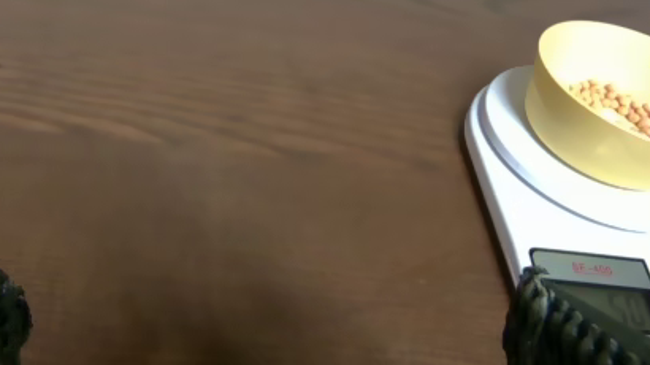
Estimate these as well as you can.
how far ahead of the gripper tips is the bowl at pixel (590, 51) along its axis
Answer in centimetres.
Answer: 25.9
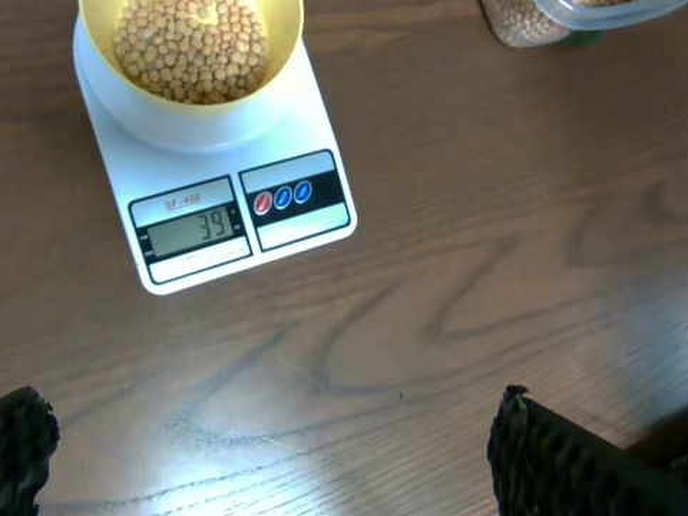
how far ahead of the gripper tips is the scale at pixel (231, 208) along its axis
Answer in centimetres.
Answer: 22.0
